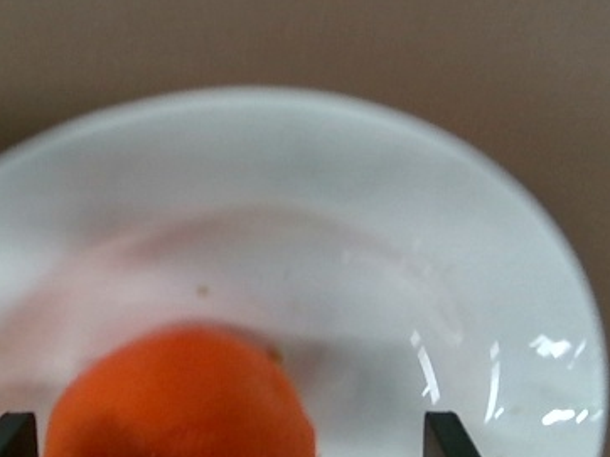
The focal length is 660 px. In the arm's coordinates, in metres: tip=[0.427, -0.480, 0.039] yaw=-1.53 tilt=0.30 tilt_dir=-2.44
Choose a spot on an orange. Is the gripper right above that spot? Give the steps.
Orange: pixel (179, 451)
Going straight down, the gripper lands at: (232, 426)
Error right in the picture ≈ -0.014 m
Error up in the picture ≈ 0.001 m
Picture right, in the arm's axes = (cos(yaw), sin(yaw)) = (cos(-1.53), sin(-1.53)) = (0.041, -0.999)
Picture up, in the arm's axes = (-sin(yaw), cos(yaw)) = (0.999, 0.041)
Move = error right × picture right + error up × picture up = -0.014 × (0.041, -0.999) + 0.001 × (0.999, 0.041) = (0.000, 0.014) m
Target = tip + move = (0.427, -0.480) + (0.000, 0.014) = (0.427, -0.466) m
Length of the move = √(0.000² + 0.014²) = 0.014 m
Lined up (within 0.02 m)? 0.014 < 0.02, so yes
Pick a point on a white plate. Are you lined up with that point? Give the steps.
White plate: pixel (326, 223)
Going straight down, the gripper lands at: (232, 426)
Error right in the picture ≈ 0.034 m
Error up in the picture ≈ 0.038 m
Picture right, in the arm's axes = (cos(yaw), sin(yaw)) = (cos(-1.53), sin(-1.53)) = (0.041, -0.999)
Picture up, in the arm's axes = (-sin(yaw), cos(yaw)) = (0.999, 0.041)
Move = error right × picture right + error up × picture up = 0.034 × (0.041, -0.999) + 0.038 × (0.999, 0.041) = (0.039, -0.032) m
Target = tip + move = (0.427, -0.480) + (0.039, -0.032) = (0.466, -0.512) m
Length of the move = √(0.039² + (-0.032)²) = 0.050 m
Lined up (within 0.02 m)? 0.050 ≥ 0.02, so no
